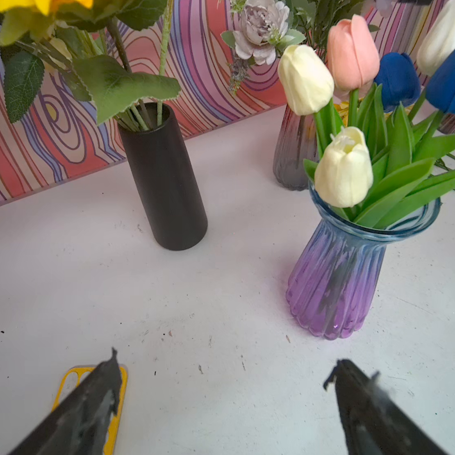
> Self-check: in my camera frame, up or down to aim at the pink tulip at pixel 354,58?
up
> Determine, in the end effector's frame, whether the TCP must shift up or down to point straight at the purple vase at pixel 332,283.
down
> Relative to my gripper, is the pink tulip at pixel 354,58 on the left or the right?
right
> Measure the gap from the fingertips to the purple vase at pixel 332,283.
about 8.8 inches
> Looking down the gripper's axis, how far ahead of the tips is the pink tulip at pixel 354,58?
about 6.2 inches
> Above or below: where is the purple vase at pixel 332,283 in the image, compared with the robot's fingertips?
above
